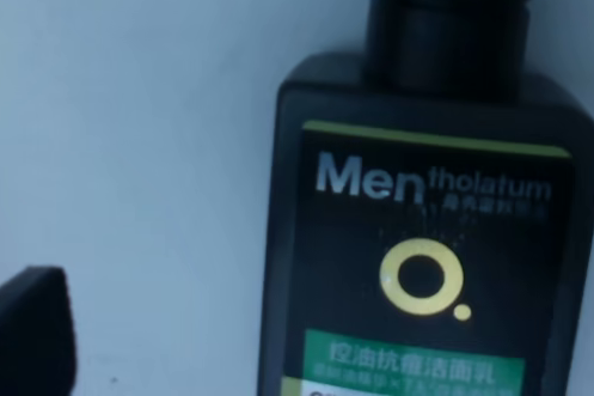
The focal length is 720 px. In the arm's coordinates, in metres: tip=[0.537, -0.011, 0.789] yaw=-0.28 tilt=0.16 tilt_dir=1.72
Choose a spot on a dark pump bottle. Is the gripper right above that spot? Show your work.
Dark pump bottle: pixel (436, 180)
Spot straight below the gripper: (355, 226)
Gap right in the picture: about 0.016 m
Gap up in the picture: about 0.010 m
Picture right, in the arm's axes = (cos(yaw), sin(yaw)) = (cos(-0.28), sin(-0.28)) = (0.961, -0.276)
Picture up, in the arm's axes = (-sin(yaw), cos(yaw)) = (0.276, 0.961)
Move = gap right * picture right + gap up * picture up = 0.016 * (0.961, -0.276) + 0.010 * (0.276, 0.961) = (0.018, 0.005) m
Target = tip + move = (0.537, -0.011) + (0.018, 0.005) = (0.555, -0.006) m
Length of the move = sqrt(0.018^2 + 0.005^2) = 0.019 m
Lined up (within 0.02 m)? 0.019 < 0.02, so yes
